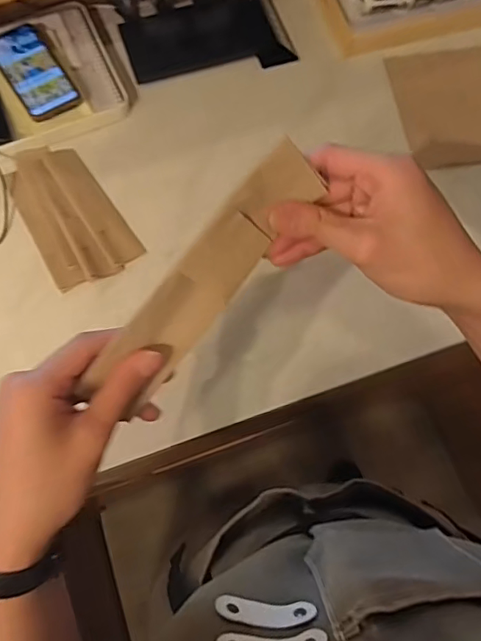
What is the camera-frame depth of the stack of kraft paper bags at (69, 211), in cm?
71.0
